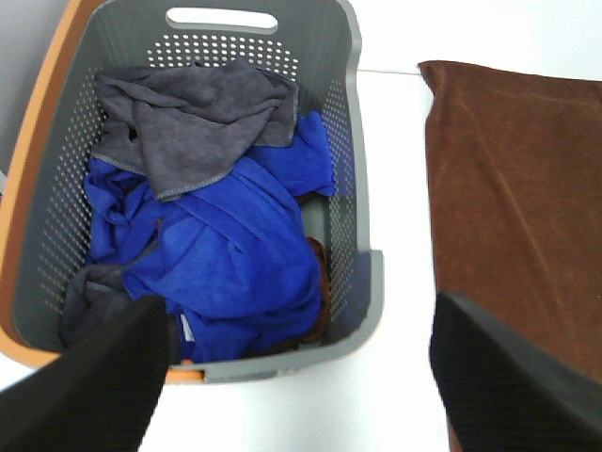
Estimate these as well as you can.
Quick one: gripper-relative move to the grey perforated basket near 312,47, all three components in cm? 2.1 cm to the right; 5.3 cm up; 44.5 cm forward
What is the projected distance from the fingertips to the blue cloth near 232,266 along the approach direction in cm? 29.0 cm
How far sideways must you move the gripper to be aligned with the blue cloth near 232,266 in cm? 5.9 cm to the left
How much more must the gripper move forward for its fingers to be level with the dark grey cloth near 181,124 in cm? 39.6 cm
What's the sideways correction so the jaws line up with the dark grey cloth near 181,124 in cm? 12.1 cm to the left
